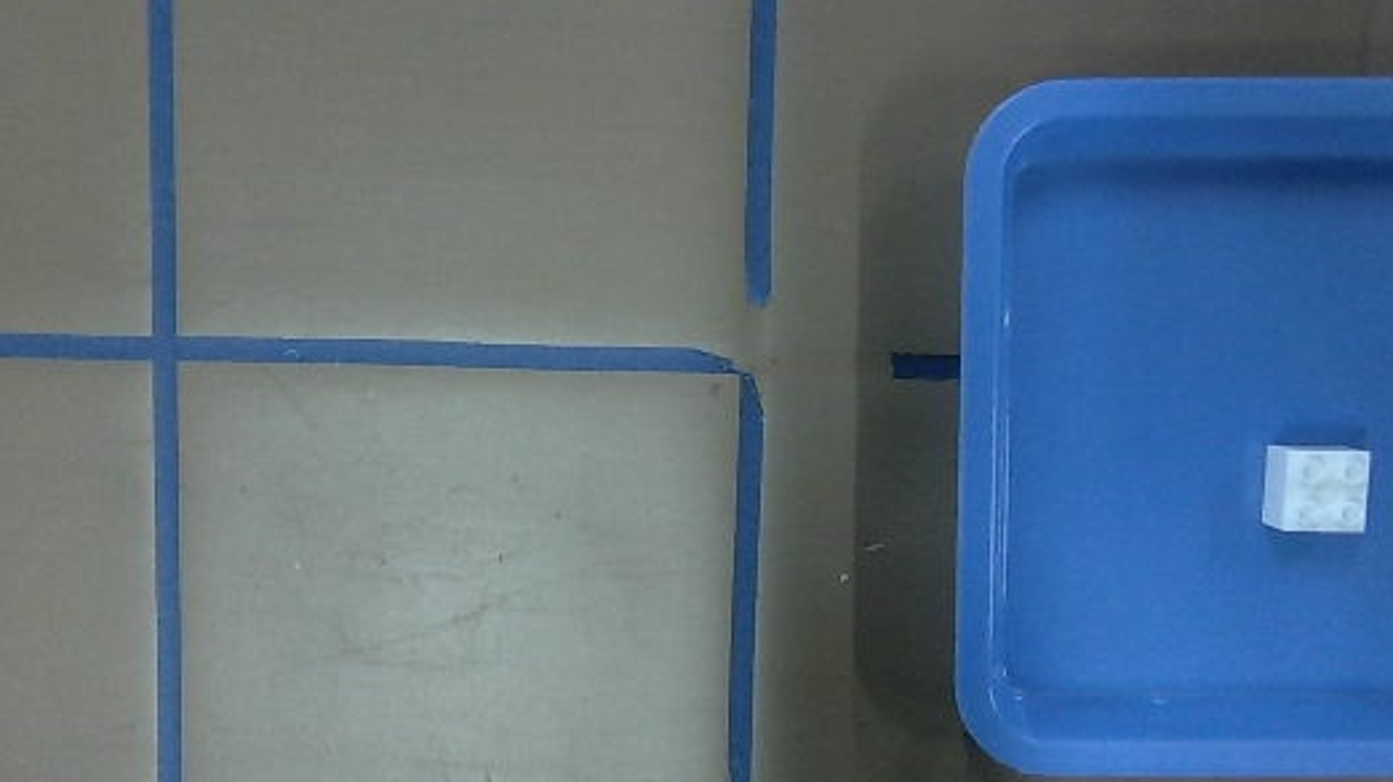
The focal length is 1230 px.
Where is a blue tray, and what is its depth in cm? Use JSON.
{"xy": [1223, 268], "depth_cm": 49.0}
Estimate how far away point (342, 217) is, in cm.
50.0
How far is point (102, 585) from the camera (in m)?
0.518
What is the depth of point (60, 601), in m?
0.519
